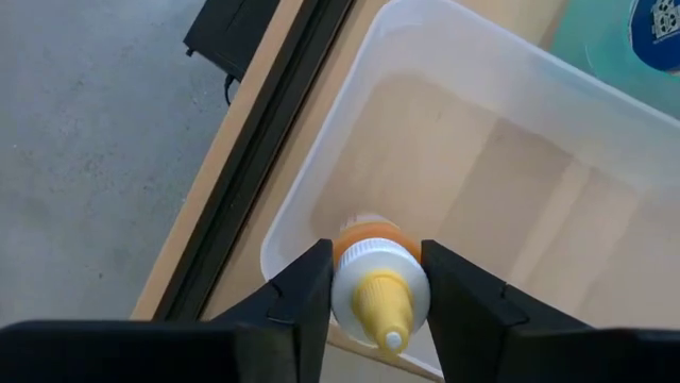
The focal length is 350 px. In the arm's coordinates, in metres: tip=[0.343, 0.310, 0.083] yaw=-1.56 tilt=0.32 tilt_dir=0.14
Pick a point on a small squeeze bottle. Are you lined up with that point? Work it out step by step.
Small squeeze bottle: at (379, 295)
Going straight down, the gripper lands at: (374, 254)
Gap right in the image ~ 0.000 m
Gap up in the image ~ -0.005 m
Image right, in the arm's axes = (cos(yaw), sin(yaw)) = (cos(-1.56), sin(-1.56)) = (0.011, -1.000)
Image up, in the arm's axes = (-sin(yaw), cos(yaw)) = (1.000, 0.011)
Move = gap right * image right + gap up * image up = 0.000 * (0.011, -1.000) + (-0.005) * (1.000, 0.011) = (-0.005, 0.000) m
Target = tip + move = (0.343, 0.310) + (-0.005, 0.000) = (0.338, 0.310) m
Distance to move = sqrt((-0.005)**2 + 0.000**2) = 0.005 m
Lined up (within 0.02 m)? 0.005 < 0.02, so yes
